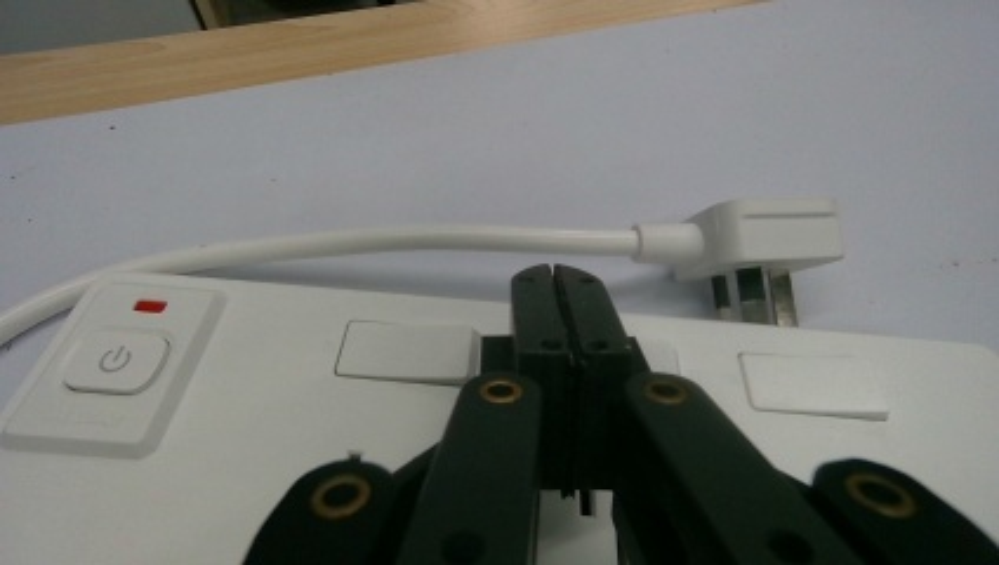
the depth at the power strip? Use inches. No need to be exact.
4 inches
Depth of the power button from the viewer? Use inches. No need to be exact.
4 inches
